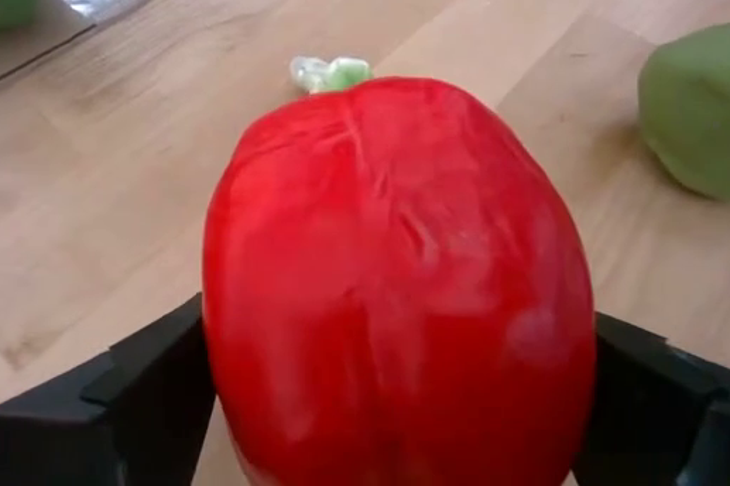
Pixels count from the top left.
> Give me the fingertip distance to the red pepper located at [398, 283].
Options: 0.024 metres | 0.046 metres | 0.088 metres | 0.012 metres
0.046 metres
